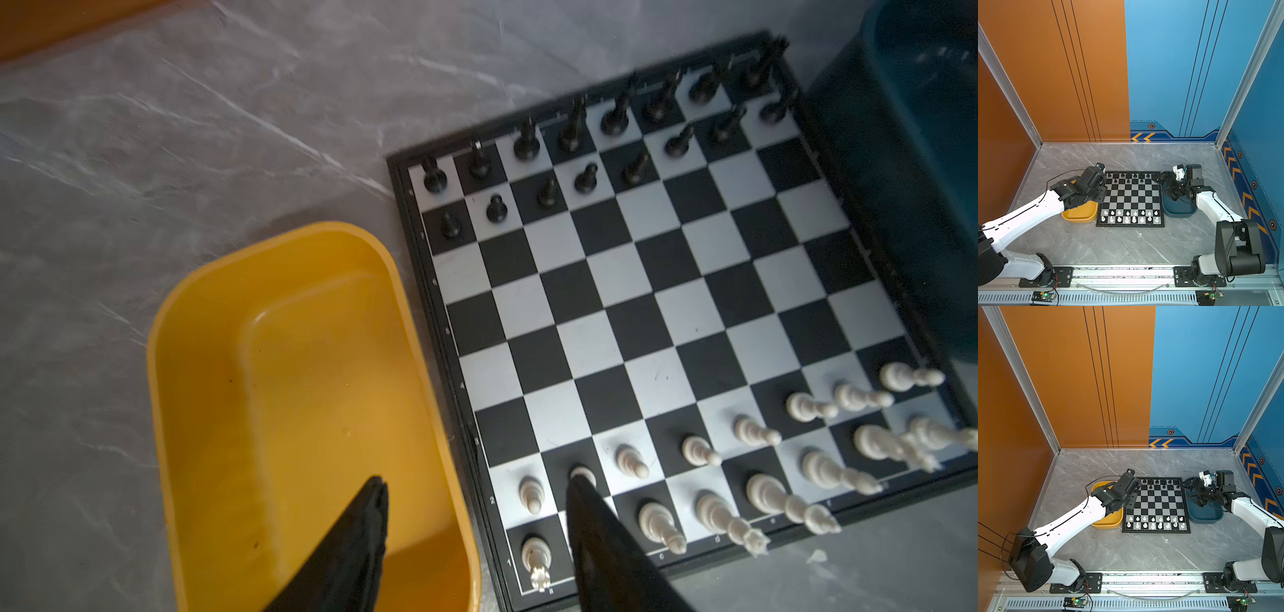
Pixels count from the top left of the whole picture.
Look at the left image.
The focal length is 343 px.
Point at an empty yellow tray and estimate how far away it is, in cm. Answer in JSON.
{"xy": [158, 371], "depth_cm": 21.0}
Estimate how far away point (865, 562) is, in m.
0.22
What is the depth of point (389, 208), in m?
0.29
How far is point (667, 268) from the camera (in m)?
0.24
